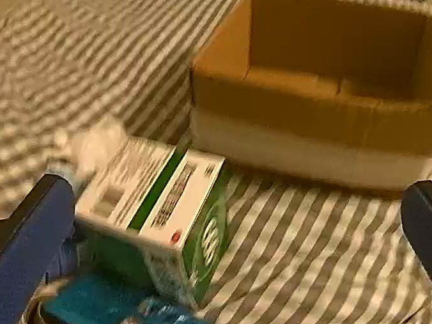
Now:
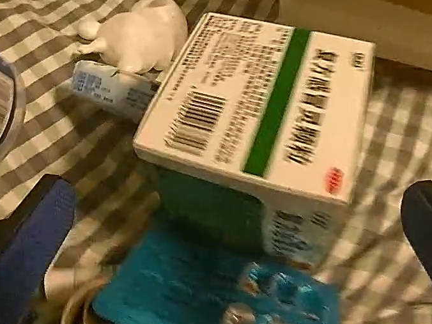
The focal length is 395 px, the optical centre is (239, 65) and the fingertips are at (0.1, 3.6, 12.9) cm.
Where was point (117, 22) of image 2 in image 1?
[80, 137]
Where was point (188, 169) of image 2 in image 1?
[99, 227]
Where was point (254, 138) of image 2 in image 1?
[137, 212]
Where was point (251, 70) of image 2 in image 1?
[143, 174]
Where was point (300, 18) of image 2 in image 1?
[204, 139]
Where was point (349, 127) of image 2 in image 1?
[194, 208]
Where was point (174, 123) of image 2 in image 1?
[96, 201]
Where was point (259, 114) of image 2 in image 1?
[142, 199]
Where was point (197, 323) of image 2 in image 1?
[106, 323]
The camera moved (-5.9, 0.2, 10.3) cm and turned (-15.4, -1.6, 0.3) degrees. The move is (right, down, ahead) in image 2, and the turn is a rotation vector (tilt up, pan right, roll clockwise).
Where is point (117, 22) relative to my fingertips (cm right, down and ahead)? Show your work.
In image 1: (80, 137)
Lens distortion: too large to triangulate
Estimated depth ≈ 25.3 cm
Right of the camera ≈ -8.1 cm
Down from the camera ≈ -2.9 cm
Offset = (right, down, depth) − fingertips = (-8.1, -2.9, 25.3) − (0.1, 3.6, 12.9) = (-8.2, -6.5, 12.4) cm
Is that point where the fingertips would close? no
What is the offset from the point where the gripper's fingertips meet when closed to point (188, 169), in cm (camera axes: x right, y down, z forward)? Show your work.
In image 1: (99, 227)
Lens distortion: too large to triangulate
Estimated depth ≈ 13.1 cm
Right of the camera ≈ -1.7 cm
Down from the camera ≈ 3.6 cm
Offset = (right, down, depth) − fingertips = (-1.7, 3.6, 13.1) − (0.1, 3.6, 12.9) = (-1.8, 0.0, 0.2) cm
Is that point where the fingertips would close? yes
